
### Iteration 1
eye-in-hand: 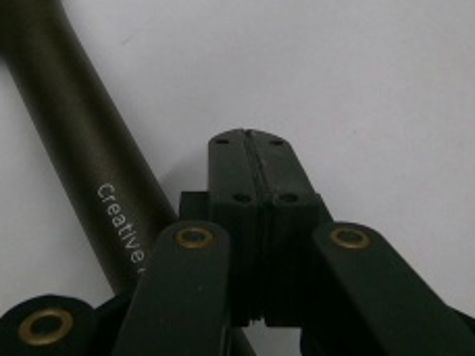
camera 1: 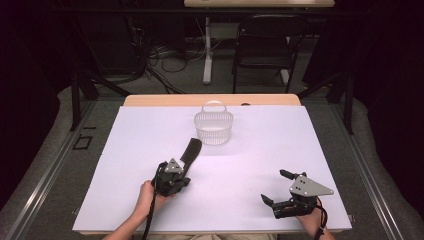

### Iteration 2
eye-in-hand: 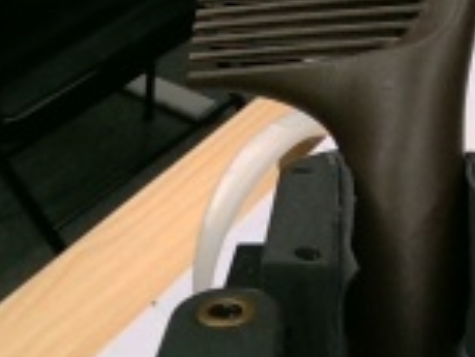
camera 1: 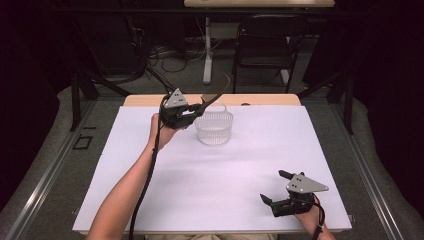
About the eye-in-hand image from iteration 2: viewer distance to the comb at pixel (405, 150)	9 cm
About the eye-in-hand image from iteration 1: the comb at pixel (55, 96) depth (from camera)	9 cm
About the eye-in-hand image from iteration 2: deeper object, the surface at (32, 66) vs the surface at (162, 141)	the surface at (162, 141)
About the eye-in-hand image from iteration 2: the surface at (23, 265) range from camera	140 cm
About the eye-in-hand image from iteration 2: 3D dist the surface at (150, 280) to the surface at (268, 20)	30 cm
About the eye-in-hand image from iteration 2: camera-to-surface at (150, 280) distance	39 cm
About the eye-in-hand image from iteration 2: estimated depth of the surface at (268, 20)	10 cm
